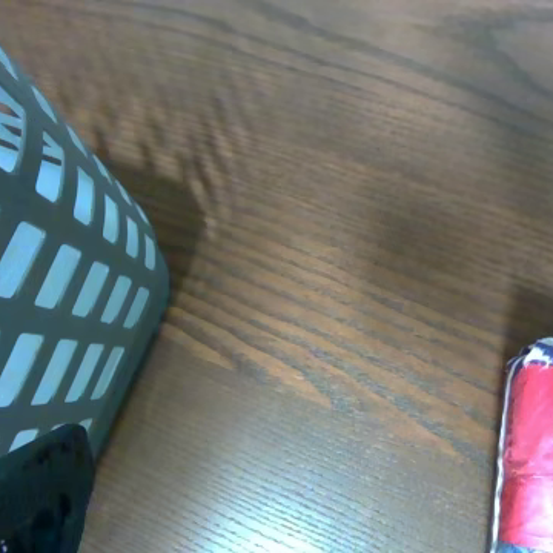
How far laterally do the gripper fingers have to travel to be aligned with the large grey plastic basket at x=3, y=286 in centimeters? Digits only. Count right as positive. -10.1
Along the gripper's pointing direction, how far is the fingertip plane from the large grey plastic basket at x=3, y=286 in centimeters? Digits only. 6.5
